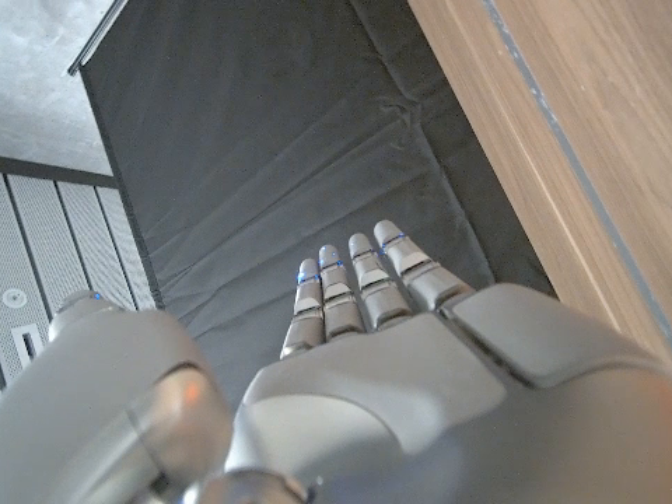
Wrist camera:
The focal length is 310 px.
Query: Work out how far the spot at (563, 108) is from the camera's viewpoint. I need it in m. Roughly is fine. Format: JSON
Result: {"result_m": 0.30}
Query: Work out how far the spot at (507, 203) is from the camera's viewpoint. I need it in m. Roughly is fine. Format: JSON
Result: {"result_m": 0.57}
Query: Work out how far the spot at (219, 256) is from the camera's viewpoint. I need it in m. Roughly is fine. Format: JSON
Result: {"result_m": 0.74}
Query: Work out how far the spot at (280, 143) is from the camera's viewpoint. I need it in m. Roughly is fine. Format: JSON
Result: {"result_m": 0.69}
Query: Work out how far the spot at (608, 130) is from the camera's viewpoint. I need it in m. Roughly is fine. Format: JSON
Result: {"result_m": 0.26}
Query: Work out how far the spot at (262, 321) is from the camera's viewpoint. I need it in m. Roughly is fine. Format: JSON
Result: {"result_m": 0.70}
